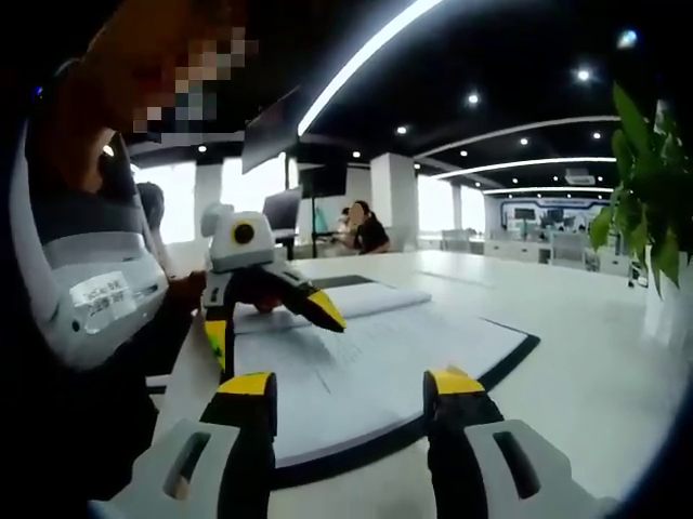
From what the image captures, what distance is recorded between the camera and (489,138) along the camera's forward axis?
3373 mm

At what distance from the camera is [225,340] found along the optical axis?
16.5 centimetres

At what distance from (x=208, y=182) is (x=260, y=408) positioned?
16.585 ft

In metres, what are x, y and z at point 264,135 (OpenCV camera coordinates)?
(-0.492, -0.743, 1.081)

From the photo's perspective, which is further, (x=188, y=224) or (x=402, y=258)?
(x=188, y=224)

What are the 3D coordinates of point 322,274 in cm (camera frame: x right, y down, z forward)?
(-8.5, 2.4, 66.8)

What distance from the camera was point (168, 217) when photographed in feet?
11.410

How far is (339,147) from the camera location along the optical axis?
4240 mm

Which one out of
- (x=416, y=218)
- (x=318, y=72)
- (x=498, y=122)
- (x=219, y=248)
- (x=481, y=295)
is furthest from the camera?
(x=416, y=218)

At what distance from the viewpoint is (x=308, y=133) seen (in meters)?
3.698

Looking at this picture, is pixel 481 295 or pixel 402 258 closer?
pixel 481 295

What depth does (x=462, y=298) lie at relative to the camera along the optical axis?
38.2 cm

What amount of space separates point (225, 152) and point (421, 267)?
4.771 m

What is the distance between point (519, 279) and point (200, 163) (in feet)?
17.126

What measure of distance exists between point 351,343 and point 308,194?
7.117ft

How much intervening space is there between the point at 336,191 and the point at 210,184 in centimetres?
333.5

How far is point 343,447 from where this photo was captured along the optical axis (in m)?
0.102

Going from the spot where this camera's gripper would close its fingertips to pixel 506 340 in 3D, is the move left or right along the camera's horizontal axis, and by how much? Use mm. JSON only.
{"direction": "right", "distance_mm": 169}

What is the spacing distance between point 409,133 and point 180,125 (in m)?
4.135

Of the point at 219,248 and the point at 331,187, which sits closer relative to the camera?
the point at 219,248

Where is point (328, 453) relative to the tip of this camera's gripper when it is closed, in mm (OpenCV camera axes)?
(-24, 51, -31)

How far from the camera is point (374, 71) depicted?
2076mm

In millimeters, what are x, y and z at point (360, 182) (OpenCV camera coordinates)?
(203, -1943, 5049)

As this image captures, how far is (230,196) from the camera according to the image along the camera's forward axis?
4.077 metres

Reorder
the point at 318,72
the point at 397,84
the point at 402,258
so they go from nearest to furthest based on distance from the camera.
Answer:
1. the point at 402,258
2. the point at 318,72
3. the point at 397,84

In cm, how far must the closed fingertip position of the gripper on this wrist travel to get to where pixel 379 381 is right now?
6.0

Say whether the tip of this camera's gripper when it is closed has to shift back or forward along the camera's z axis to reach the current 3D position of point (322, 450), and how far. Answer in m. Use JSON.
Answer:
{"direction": "back", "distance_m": 0.028}
